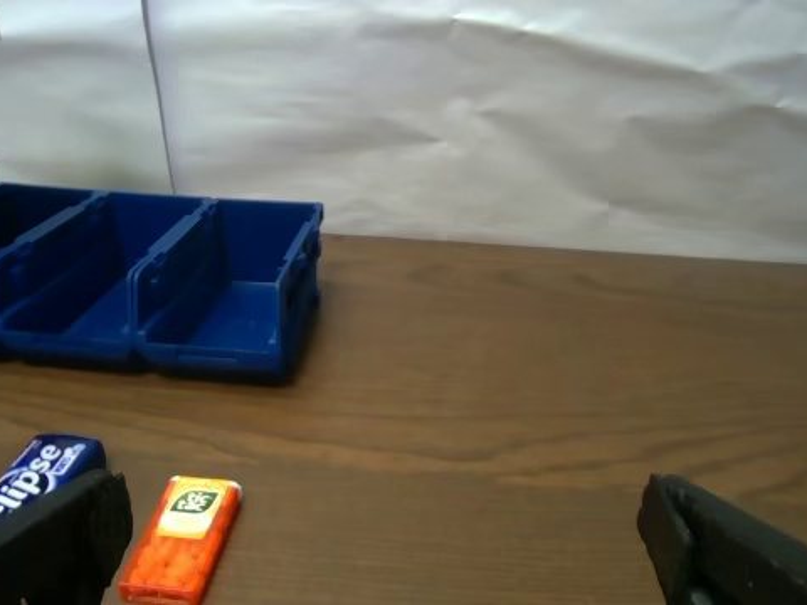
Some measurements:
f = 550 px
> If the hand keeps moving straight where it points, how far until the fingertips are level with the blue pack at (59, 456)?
about 141 millimeters
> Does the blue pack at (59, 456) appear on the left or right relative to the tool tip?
left
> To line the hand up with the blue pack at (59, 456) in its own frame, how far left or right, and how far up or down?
178 millimeters left and 133 millimeters down
